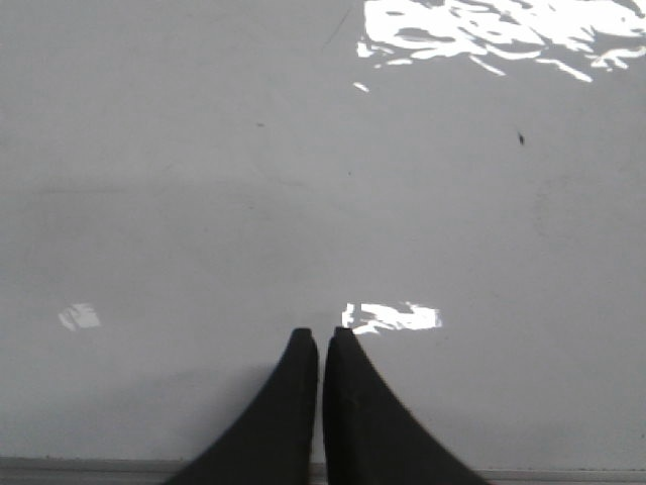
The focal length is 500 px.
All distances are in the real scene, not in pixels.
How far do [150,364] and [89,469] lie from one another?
0.031 meters

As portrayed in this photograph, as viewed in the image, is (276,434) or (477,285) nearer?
(276,434)

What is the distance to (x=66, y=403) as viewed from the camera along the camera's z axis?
14.2cm

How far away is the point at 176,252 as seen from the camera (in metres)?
0.145

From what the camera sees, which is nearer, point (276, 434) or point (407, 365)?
point (276, 434)

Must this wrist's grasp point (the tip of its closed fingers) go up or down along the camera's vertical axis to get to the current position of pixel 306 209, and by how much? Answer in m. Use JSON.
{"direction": "up", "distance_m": 0.037}

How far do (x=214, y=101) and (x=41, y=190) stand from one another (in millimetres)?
56

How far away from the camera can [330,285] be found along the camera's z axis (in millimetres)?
146

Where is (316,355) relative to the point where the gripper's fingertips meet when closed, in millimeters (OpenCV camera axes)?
(-1, -7, -19)

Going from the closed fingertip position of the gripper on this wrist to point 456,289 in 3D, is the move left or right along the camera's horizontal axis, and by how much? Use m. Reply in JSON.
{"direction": "right", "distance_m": 0.039}

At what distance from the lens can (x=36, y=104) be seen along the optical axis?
0.482 ft

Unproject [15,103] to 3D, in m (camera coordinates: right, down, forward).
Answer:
(-0.090, -0.035, 0.147)

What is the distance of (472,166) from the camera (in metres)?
0.149

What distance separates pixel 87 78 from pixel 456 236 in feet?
0.389

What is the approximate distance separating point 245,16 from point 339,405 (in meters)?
0.116

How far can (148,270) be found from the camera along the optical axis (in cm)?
14.5

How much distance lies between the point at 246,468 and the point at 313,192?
0.093 metres

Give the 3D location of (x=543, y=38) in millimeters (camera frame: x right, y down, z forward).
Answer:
(67, -56, 154)

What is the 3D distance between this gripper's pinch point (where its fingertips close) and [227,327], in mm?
39

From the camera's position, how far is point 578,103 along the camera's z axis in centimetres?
15.2

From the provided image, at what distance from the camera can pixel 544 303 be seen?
0.146 metres

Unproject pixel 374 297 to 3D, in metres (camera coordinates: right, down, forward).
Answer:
(0.015, 0.022, 0.146)

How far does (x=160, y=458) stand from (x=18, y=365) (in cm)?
4.8

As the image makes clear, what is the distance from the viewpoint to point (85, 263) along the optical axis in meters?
0.144

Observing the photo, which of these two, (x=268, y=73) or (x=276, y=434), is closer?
(x=276, y=434)
